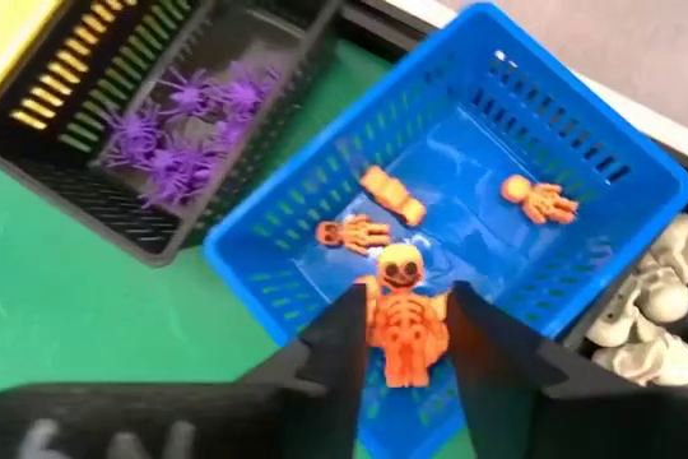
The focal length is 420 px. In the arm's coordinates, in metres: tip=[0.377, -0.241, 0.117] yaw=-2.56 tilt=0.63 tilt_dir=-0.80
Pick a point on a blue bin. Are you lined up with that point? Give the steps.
Blue bin: pixel (533, 166)
Spot straight below the gripper: (413, 315)
Error right in the picture ≈ 0.060 m
Error up in the picture ≈ 0.075 m
Picture right, in the arm's axes = (cos(yaw), sin(yaw)) = (cos(-2.56), sin(-2.56)) = (-0.836, -0.549)
Picture up, in the arm's axes = (-sin(yaw), cos(yaw)) = (0.549, -0.836)
Move = error right × picture right + error up × picture up = 0.060 × (-0.836, -0.549) + 0.075 × (0.549, -0.836) = (-0.009, -0.096) m
Goal = tip + move = (0.377, -0.241) + (-0.009, -0.096) = (0.368, -0.337) m
Length of the move = √((-0.009)² + (-0.096)²) = 0.096 m
Lined up (within 0.02 m)? 0.096 ≥ 0.02, so no
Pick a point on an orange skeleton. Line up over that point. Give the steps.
Orange skeleton: pixel (401, 318)
Spot straight below the gripper: (413, 315)
Error right in the picture ≈ -0.005 m
Error up in the picture ≈ 0.000 m
Picture right, in the arm's axes = (cos(yaw), sin(yaw)) = (cos(-2.56), sin(-2.56)) = (-0.836, -0.549)
Picture up, in the arm's axes = (-sin(yaw), cos(yaw)) = (0.549, -0.836)
Move = error right × picture right + error up × picture up = -0.005 × (-0.836, -0.549) + 0.000 × (0.549, -0.836) = (0.004, 0.003) m
Goal = tip + move = (0.377, -0.241) + (0.004, 0.003) = (0.381, -0.238) m
Length of the move = √(0.004² + 0.003²) = 0.005 m
Lined up already (within 0.02 m)? 0.005 < 0.02, so yes
